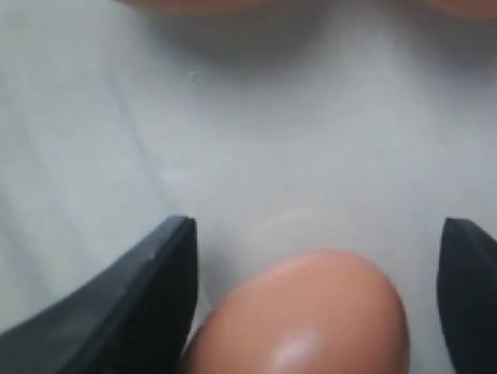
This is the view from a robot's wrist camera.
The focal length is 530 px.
[request] How much do the fingers need to go left or right to get in line with the brown egg @ (317, 324), in meters? Positive means left.
[reply] 0.001
